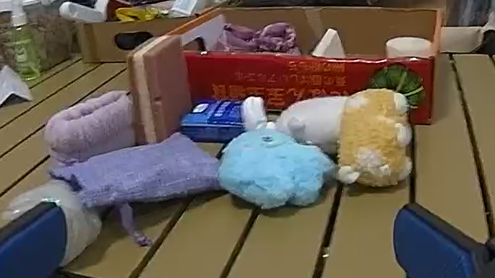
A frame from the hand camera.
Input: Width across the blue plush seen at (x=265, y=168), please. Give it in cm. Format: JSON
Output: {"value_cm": 8.4}
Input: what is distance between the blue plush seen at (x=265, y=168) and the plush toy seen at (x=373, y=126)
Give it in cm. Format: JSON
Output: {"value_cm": 9.1}
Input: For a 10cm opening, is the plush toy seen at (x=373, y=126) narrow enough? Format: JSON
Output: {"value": true}
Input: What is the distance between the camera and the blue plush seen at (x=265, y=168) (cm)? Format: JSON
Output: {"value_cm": 40.0}
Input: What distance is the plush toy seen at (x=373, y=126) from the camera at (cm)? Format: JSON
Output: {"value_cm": 41.0}
